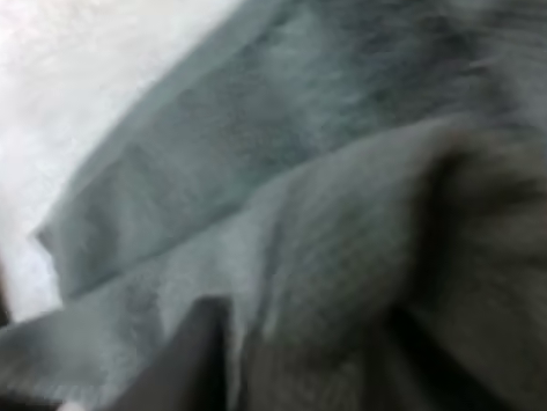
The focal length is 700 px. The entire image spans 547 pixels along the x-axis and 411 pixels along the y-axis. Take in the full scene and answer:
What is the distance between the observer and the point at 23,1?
10.38 inches

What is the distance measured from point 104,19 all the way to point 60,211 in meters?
0.12

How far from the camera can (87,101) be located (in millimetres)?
251

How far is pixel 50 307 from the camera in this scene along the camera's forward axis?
1.186ft

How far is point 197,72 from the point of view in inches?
7.99

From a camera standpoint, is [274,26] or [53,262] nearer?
[274,26]

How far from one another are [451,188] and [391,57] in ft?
0.11

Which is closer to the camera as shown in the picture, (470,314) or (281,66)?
(470,314)

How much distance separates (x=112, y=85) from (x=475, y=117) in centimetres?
13.2

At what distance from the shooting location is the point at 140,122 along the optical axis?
23.4 cm

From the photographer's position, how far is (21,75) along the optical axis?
291mm

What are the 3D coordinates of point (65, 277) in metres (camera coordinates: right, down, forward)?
(-0.097, 0.034, 0.329)

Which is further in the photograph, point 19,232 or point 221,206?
point 19,232

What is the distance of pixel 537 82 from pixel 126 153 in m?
0.15

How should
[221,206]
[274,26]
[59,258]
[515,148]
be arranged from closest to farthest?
[515,148] → [274,26] → [221,206] → [59,258]

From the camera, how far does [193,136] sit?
21.8 centimetres

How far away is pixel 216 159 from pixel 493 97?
96 millimetres

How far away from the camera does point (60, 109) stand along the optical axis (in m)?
0.27

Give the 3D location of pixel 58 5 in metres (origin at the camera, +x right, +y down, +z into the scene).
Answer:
(-0.074, -0.069, 0.242)

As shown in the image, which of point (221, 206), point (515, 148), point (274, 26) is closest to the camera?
point (515, 148)

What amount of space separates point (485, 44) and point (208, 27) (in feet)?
0.25

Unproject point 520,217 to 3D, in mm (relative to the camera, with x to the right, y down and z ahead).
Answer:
(48, 2, 138)

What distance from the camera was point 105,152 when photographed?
260 mm
